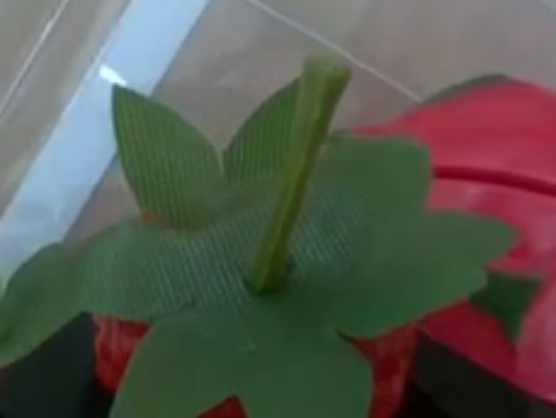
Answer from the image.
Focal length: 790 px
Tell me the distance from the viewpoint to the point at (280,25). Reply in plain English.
In this image, the depth of the point at (280,25) is roughly 0.144 m.
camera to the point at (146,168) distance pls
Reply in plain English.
The scene depth at the point at (146,168) is 0.081 m.
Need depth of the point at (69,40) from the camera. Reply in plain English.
The point at (69,40) has a depth from the camera of 0.139 m.
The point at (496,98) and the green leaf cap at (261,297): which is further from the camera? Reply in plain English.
Of the point at (496,98) and the green leaf cap at (261,297), the more distant from the viewpoint is the point at (496,98).
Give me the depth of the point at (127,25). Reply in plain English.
The scene depth at the point at (127,25) is 0.140 m.
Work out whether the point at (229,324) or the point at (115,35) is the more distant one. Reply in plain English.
When the point at (229,324) and the point at (115,35) are compared by camera distance, the farther is the point at (115,35).
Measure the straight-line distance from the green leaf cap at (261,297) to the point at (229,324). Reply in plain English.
The green leaf cap at (261,297) and the point at (229,324) sit about 0.004 m from each other.
